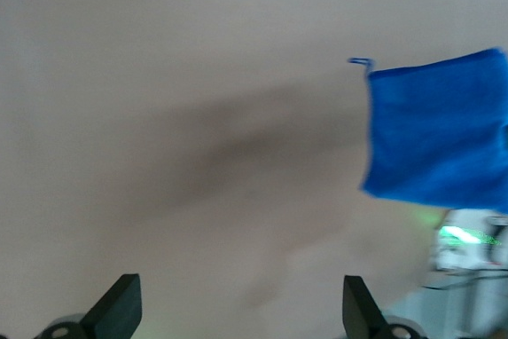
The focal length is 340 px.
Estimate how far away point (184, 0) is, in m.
0.53
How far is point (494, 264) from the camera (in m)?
0.96
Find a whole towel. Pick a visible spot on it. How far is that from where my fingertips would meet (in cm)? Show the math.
Where the fingertips would meet: at (241, 296), depth ≈ 16.4 cm
Whole towel: at (442, 114), depth ≈ 42.1 cm
Ahead = object depth − fingertip depth = 42.1 − 16.4 = 25.7 cm
Right of the fingertips ≈ 23.1 cm
Down from the fingertips ≈ -12.6 cm
Distance = √(ahead² + right² + down²) = √(25.7² + 23.1² + (-12.6)²) = 36.8 cm
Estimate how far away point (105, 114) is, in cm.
52.5
